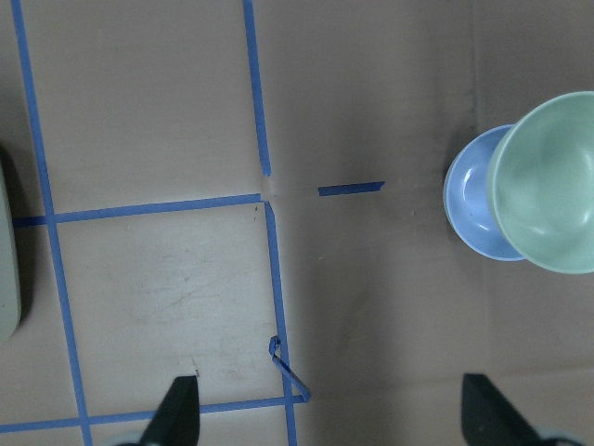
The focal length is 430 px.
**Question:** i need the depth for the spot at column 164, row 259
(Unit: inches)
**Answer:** It's about 18.7 inches away.

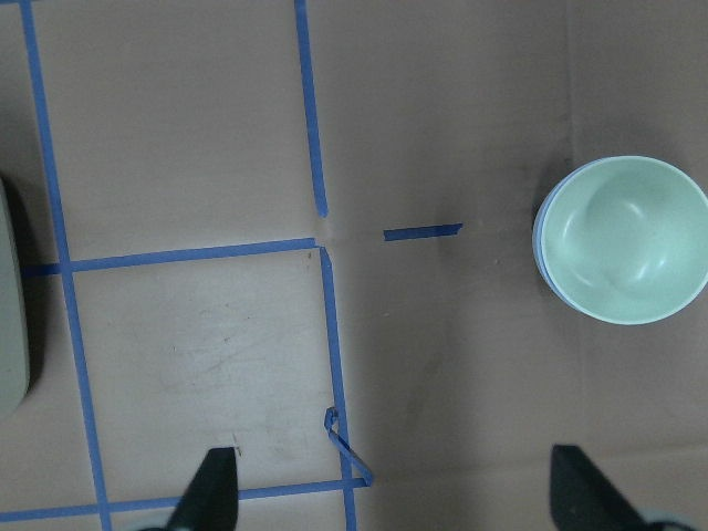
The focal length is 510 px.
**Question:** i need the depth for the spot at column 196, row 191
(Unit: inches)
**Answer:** It's about 18.2 inches away.

